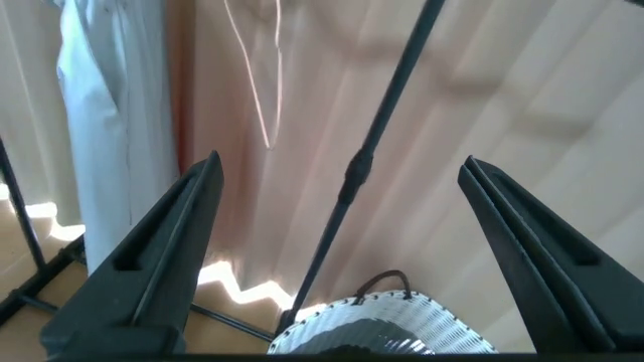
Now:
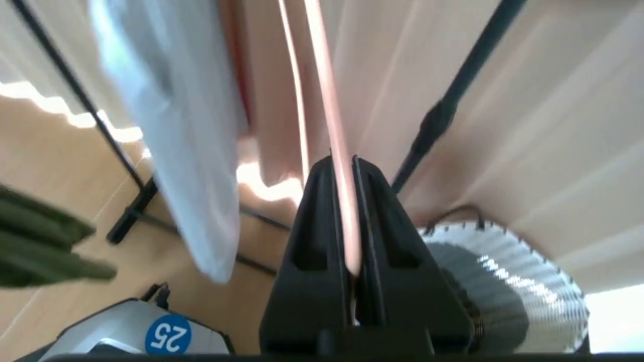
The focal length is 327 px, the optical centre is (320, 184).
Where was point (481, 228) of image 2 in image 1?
[408, 298]
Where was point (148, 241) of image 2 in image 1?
[33, 332]
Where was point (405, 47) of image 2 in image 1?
[331, 122]
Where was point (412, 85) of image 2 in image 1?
[338, 156]
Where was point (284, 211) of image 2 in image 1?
[213, 298]
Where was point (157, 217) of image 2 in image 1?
[52, 302]
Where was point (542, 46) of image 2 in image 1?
[436, 126]
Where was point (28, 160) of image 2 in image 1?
out of view
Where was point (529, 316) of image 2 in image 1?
out of view
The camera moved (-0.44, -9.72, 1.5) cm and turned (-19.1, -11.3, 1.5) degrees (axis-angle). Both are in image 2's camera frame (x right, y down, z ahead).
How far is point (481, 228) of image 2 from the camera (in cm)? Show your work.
In image 1: (408, 298)
Lens distortion: small
With the camera's turn undone = (408, 298) rotated by (19.1, 11.3, -1.5) degrees = (477, 185)
Parallax in y = 185 − 228 = -43 px
Pixels from centre = 185 − 184 = 1 px
Depth = (focal length × move down − pixels from centre × move ahead) / parallax = (327 × (-9.72) − 1 × 1.5) / (-43) = (-3178.44 − 1.5) / (-43) = -3179.94 / (-43) = 74.0 cm
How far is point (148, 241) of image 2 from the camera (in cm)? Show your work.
In image 1: (33, 332)
Lens distortion: small
With the camera's turn undone = (33, 332) rotated by (19.1, 11.3, -1.5) degrees = (150, 209)
Parallax in y = 209 − 241 = -32 px
Pixels from centre = 209 − 184 = 25 px
Depth = (focal length × move down − pixels from centre × move ahead) / parallax = (327 × (-9.72) − 25 × 1.5) / (-32) = (-3178.44 − 37.5) / (-32) = -3215.94 / (-32) = 100.5 cm
